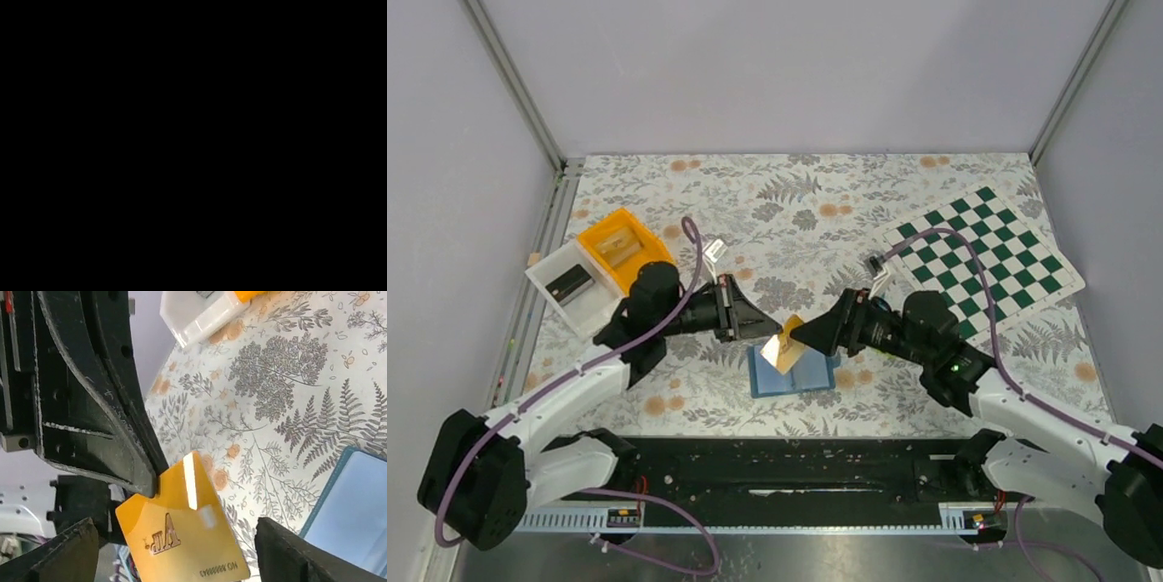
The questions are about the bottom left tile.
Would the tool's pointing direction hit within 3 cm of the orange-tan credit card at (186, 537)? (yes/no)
Yes.
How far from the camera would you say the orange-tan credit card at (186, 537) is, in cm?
~16.1 cm.
